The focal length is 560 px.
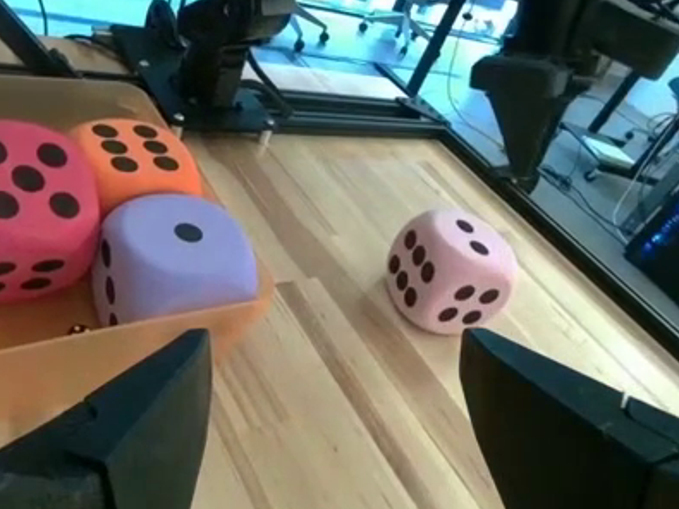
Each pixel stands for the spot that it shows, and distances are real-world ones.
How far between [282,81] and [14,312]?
505mm

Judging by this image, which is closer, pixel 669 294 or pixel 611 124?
pixel 669 294

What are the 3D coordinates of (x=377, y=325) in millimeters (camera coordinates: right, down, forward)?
(30, 58, 455)

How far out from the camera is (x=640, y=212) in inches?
129.45

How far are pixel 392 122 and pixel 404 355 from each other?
0.398m

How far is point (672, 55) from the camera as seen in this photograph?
1.240ft

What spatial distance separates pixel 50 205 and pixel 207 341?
0.237 metres

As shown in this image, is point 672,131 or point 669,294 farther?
point 672,131

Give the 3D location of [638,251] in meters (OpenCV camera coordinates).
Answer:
(1.562, -0.014, 3.020)

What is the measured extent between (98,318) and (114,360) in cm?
7.4

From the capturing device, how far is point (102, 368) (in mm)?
284

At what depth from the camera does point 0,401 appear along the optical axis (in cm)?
26.6

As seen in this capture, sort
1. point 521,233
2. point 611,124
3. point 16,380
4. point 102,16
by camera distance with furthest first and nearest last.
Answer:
point 611,124 > point 102,16 > point 521,233 > point 16,380

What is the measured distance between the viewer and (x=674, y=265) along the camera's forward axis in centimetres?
285.9

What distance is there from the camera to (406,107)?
81.0 centimetres

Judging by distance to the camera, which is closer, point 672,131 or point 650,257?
point 650,257

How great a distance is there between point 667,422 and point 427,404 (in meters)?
0.355

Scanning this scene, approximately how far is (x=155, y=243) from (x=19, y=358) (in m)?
0.091

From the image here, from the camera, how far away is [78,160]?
0.311 meters

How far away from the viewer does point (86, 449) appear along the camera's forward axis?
0.058 meters

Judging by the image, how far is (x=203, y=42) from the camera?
1.764 feet

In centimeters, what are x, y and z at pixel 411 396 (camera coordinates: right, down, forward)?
(5.2, 10.4, 41.2)

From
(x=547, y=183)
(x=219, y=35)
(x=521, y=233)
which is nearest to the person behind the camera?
(x=219, y=35)
